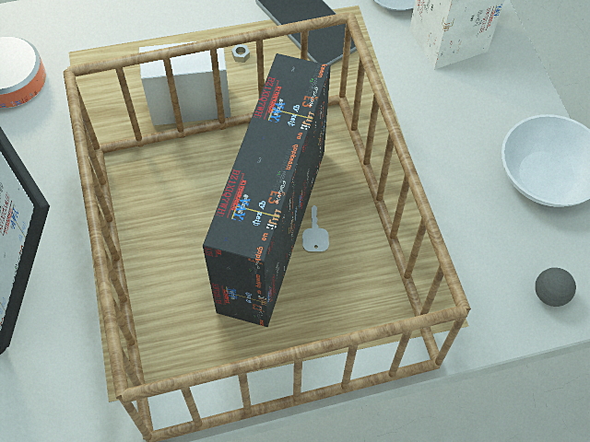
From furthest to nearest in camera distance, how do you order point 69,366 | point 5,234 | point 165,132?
1. point 165,132
2. point 69,366
3. point 5,234

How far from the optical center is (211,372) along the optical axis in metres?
0.641

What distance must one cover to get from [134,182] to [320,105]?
9.63 inches

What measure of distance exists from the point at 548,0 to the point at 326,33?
1159mm

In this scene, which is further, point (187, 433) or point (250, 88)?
point (250, 88)

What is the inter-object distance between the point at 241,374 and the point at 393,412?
0.876 metres

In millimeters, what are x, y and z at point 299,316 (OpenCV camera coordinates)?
(4, 97, 824)

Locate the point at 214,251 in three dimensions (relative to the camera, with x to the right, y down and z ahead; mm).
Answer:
(-69, 26, 692)

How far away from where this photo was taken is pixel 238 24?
3.308 ft

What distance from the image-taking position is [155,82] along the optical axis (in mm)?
865

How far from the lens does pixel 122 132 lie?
92.9 centimetres

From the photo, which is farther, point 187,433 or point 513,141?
point 513,141

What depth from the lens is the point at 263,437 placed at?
4.745 feet

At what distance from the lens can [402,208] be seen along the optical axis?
795 mm

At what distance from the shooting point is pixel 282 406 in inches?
30.25

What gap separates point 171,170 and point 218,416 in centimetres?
28.9

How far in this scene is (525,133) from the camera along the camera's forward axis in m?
0.907
